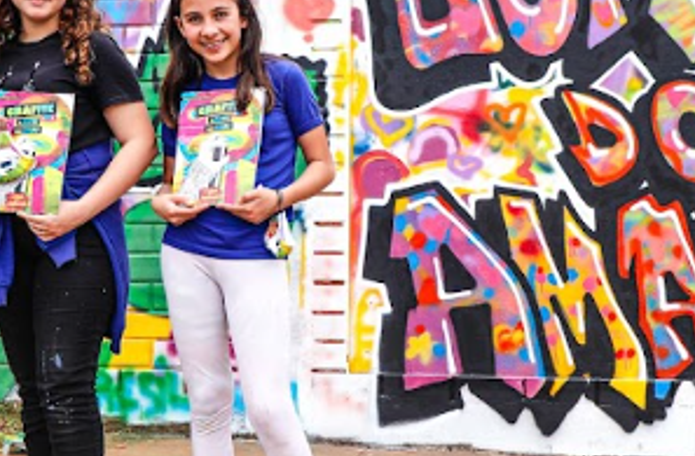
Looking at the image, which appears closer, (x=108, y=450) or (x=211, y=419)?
(x=211, y=419)

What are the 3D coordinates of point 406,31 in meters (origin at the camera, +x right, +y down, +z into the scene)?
(0.24, -0.81, 5.80)

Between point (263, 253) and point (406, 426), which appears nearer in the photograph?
point (263, 253)

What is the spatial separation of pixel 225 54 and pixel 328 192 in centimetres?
211

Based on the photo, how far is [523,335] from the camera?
5.71 m

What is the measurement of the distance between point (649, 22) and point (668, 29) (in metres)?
0.08

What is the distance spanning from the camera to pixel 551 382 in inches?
224

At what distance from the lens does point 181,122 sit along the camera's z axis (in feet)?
12.5

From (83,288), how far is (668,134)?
2.70 metres

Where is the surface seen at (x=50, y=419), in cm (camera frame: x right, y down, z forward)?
(-80, 52, 388)

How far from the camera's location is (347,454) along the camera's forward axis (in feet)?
18.7

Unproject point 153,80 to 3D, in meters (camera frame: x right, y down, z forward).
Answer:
(-0.84, -0.64, 6.11)

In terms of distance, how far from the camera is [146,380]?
610 centimetres

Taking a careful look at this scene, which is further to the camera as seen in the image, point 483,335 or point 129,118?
point 483,335

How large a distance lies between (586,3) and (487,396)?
1.64 meters

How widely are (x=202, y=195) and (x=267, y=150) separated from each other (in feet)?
0.72

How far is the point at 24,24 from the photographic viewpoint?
3.95 meters

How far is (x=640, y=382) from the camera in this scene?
18.4ft

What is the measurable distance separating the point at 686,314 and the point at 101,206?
2693 millimetres

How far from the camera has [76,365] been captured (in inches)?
152

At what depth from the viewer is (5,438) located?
5825mm
